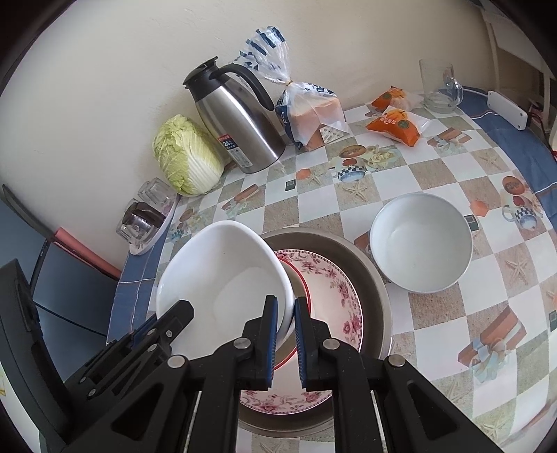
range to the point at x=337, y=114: 342 mm
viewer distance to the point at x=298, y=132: 359 mm
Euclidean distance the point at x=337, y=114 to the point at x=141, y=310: 620 mm
